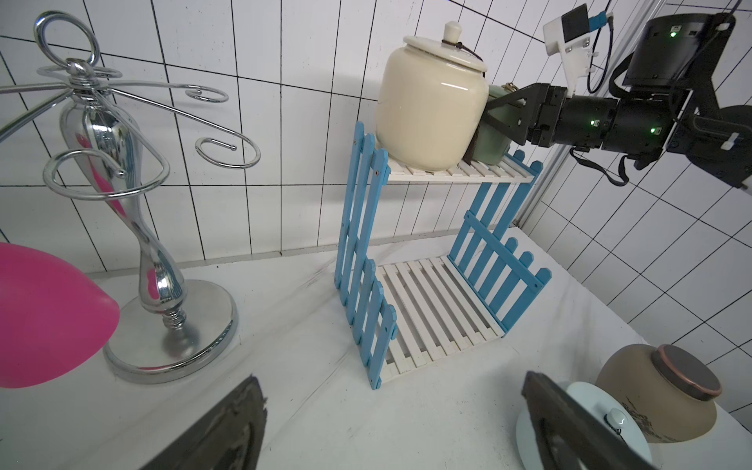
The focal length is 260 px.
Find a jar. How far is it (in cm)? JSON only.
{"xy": [434, 87], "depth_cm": 26.4}
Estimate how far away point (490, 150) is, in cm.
39.0
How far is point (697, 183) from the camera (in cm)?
58.0
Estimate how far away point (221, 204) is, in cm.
45.0
